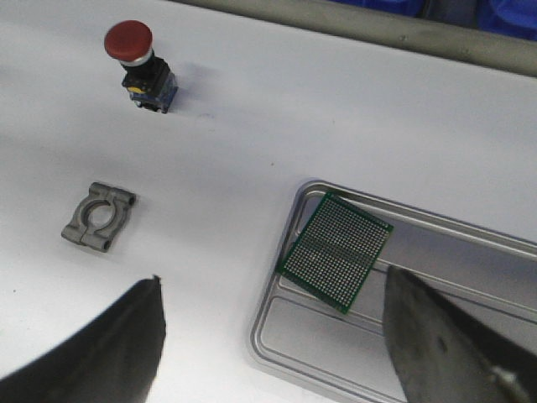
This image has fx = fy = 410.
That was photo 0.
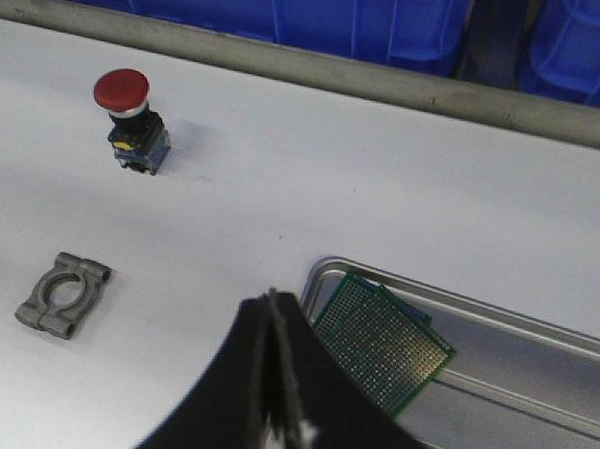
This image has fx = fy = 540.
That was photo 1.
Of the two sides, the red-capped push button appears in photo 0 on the left.
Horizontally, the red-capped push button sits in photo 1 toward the left.
